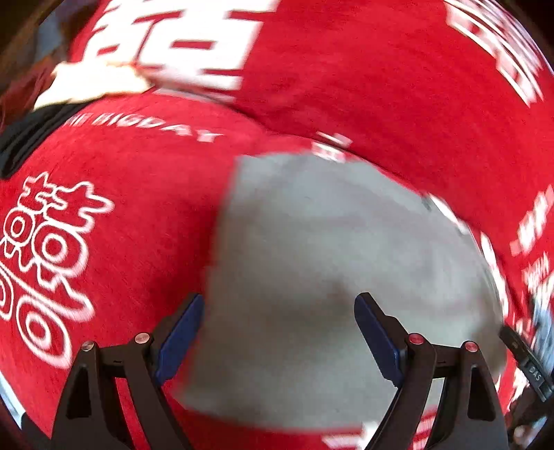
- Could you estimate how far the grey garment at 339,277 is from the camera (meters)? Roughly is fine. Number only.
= 0.19
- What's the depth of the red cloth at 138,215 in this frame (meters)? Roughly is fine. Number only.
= 0.17
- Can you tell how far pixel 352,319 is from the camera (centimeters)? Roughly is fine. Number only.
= 17
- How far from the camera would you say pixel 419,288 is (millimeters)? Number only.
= 209
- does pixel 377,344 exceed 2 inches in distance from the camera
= yes
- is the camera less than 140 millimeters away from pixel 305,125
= no
